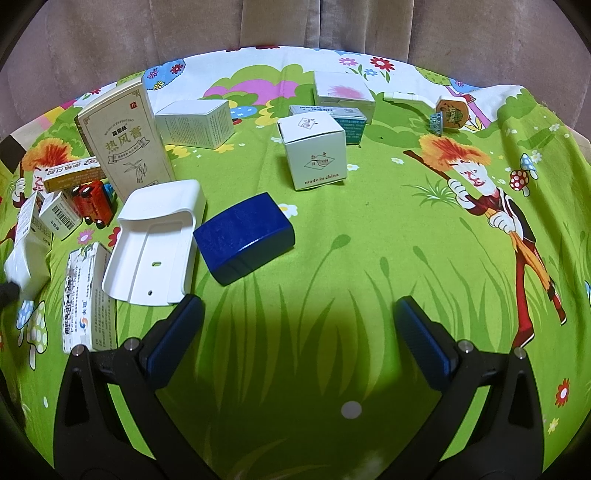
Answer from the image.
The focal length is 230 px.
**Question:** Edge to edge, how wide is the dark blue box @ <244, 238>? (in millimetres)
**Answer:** 47mm

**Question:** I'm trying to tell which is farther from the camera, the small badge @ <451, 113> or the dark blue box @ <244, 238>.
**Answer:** the small badge

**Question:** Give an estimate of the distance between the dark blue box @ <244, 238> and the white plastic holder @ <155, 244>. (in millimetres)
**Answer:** 72mm

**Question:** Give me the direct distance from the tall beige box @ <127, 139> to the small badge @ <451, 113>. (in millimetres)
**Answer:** 348mm

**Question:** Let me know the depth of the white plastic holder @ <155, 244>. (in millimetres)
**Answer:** 131mm

